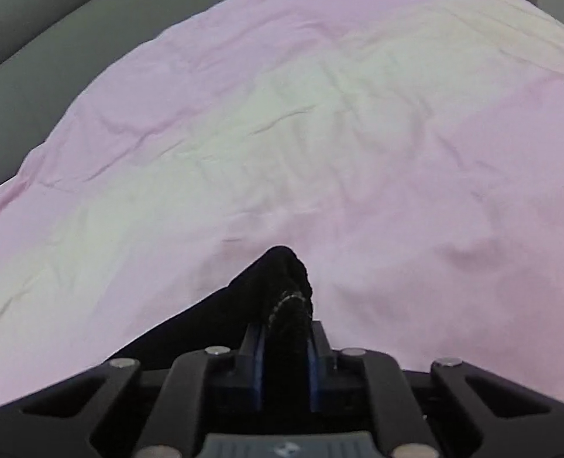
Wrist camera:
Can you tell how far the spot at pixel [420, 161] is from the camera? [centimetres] Estimated at 27.2 centimetres.
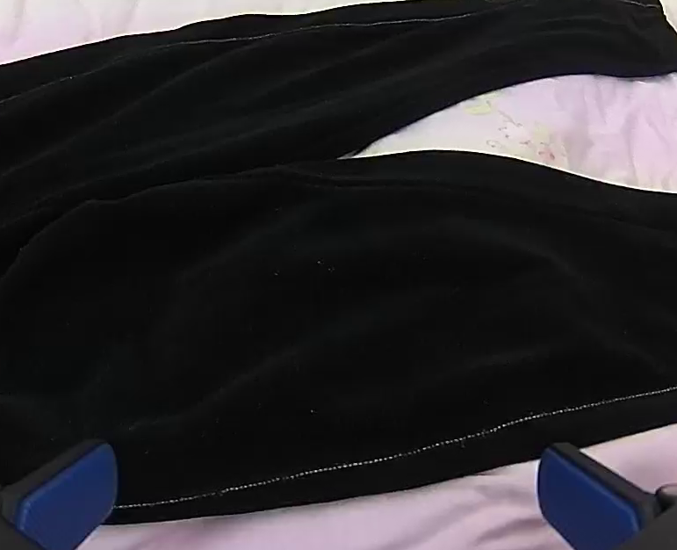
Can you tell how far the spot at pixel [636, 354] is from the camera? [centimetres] Estimated at 40.7 centimetres.
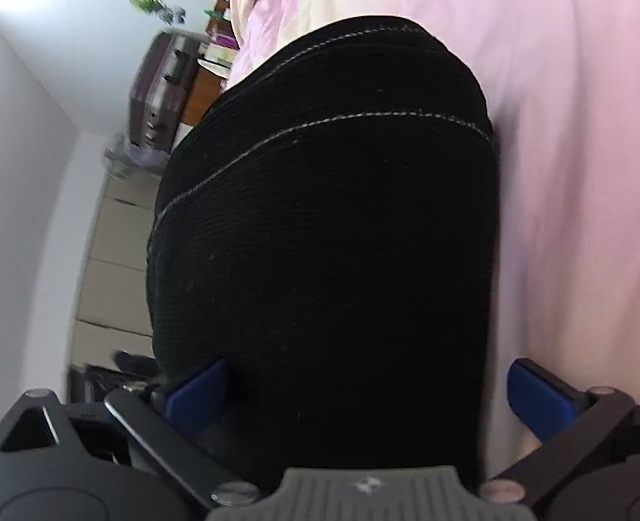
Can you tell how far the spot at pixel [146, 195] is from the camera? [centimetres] Estimated at 282.1 centimetres.
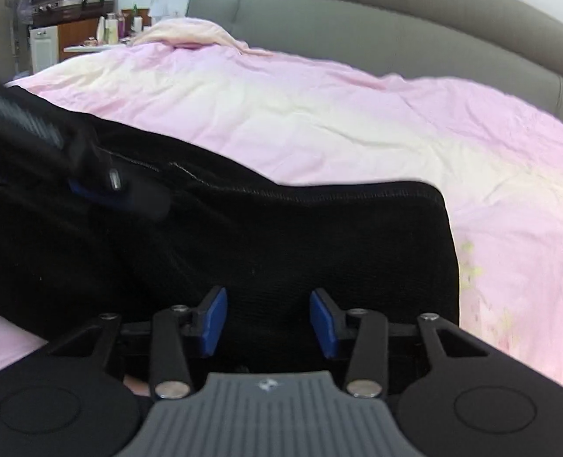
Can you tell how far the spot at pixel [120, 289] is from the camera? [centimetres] Estimated at 14.6 centimetres.
